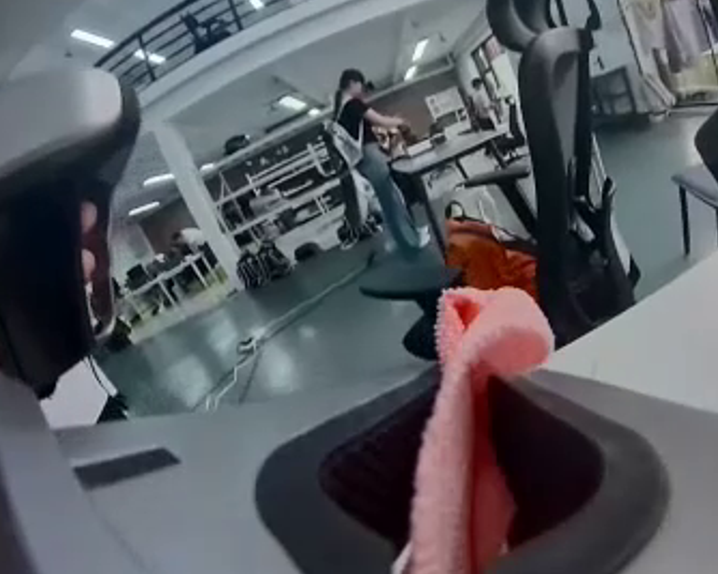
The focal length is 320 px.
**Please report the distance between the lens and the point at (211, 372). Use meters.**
2.839 m.

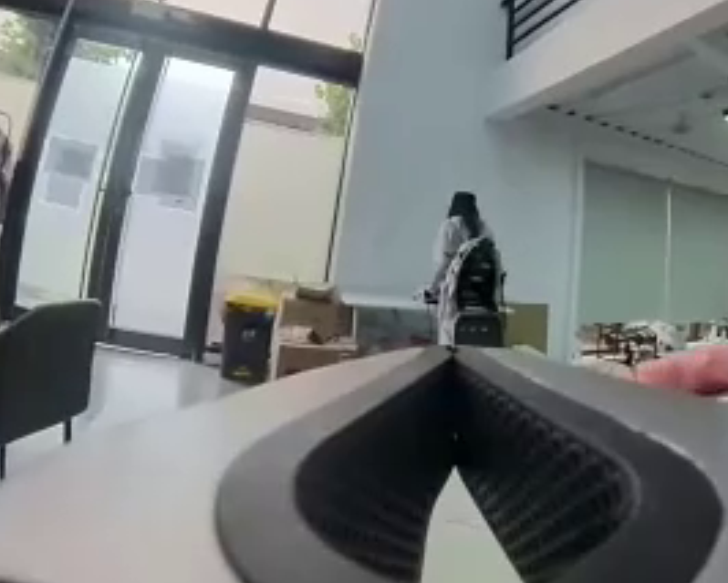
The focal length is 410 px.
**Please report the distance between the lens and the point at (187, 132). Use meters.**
3.212 m.

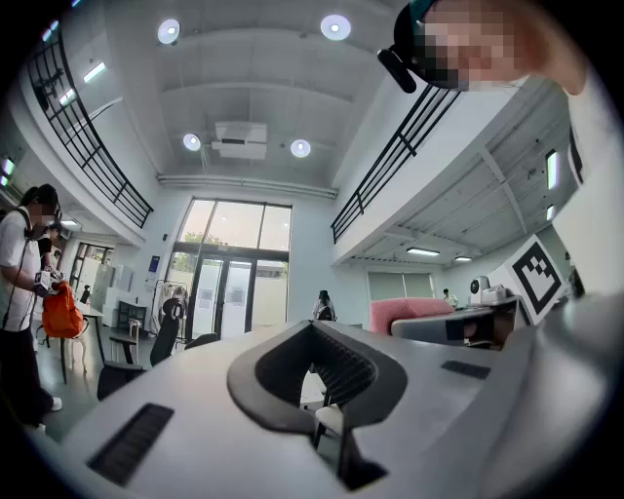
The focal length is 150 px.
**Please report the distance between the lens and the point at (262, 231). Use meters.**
4.532 m.

